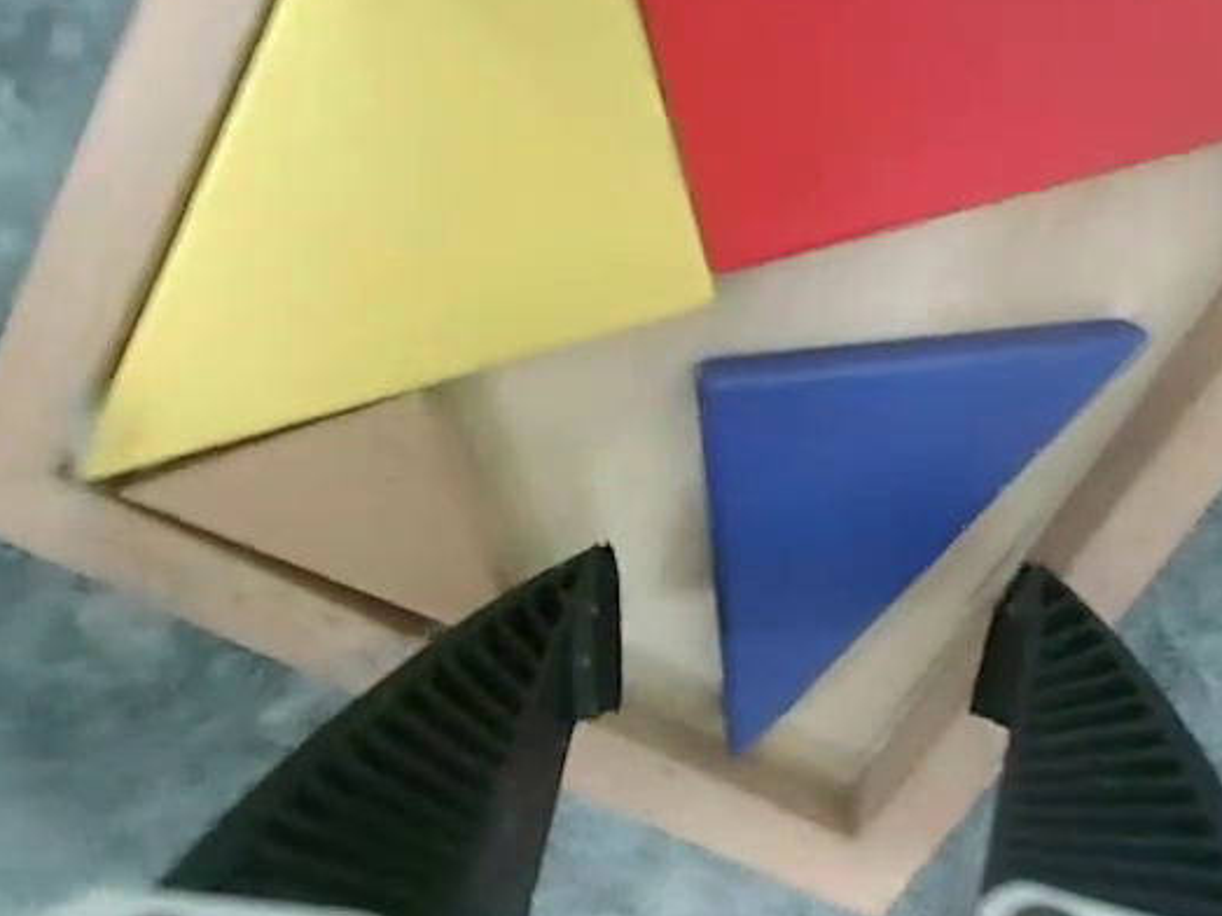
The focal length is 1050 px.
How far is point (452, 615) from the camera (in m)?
0.119
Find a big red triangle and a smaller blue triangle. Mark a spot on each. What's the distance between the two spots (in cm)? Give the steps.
Big red triangle: pixel (947, 17), depth: about 10.0 cm
Smaller blue triangle: pixel (863, 477), depth: about 11.9 cm
Difference in the image plane: about 4.5 cm
Depth difference = 11.9 - 10.0 = 1.9 cm
Total distance = sqrt(difference in the image plane^2 + depth difference^2) = sqrt(4.5^2 + 1.9^2) = 4.9 cm
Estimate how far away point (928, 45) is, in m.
0.100
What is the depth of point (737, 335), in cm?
11.7
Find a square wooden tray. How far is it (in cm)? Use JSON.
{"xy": [82, 302], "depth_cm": 10.6}
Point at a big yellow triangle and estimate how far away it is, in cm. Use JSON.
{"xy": [424, 160], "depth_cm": 10.2}
